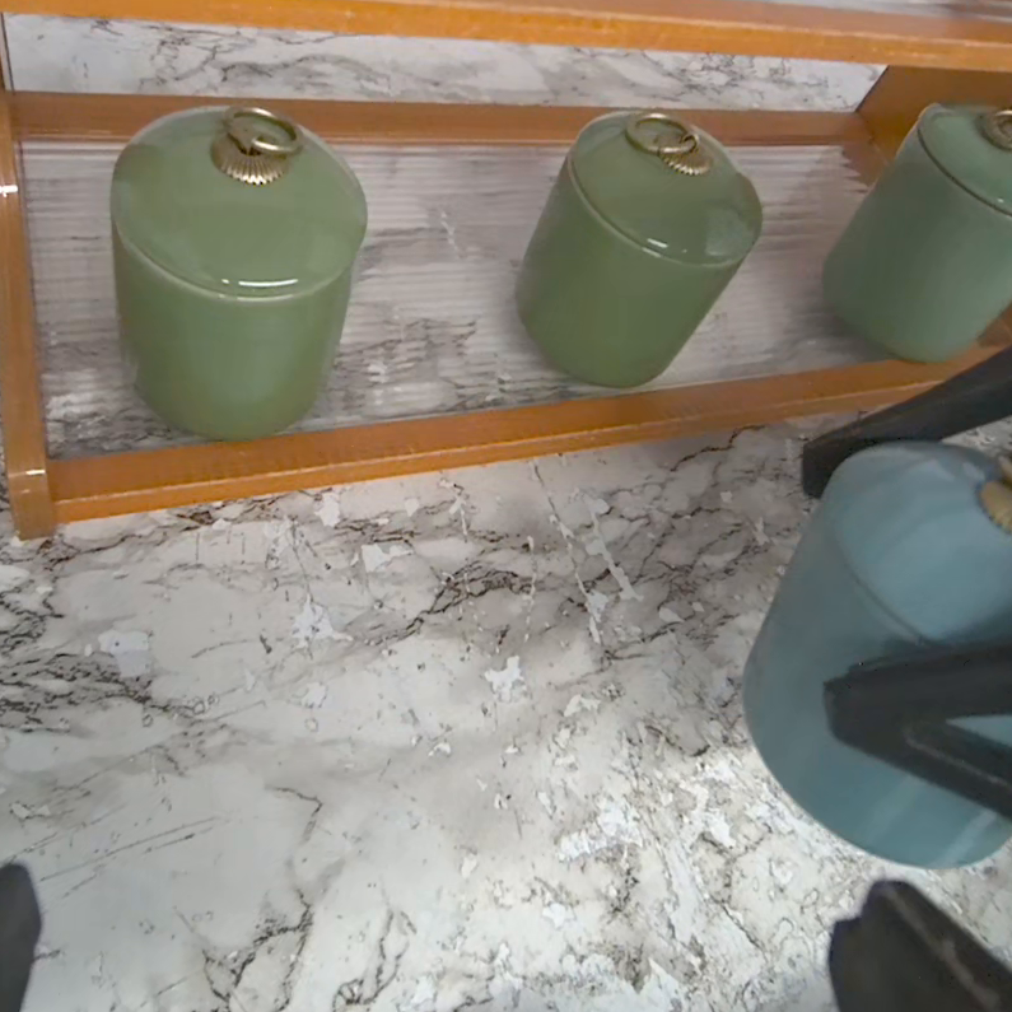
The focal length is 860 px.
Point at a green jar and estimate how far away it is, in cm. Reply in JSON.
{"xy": [233, 196], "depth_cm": 24.1}
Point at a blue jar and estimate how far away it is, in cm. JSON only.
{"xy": [955, 546], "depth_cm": 18.8}
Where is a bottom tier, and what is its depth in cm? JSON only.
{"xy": [446, 392], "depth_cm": 35.1}
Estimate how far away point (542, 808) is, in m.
0.27
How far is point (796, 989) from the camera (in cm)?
26.5
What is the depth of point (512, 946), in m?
0.25
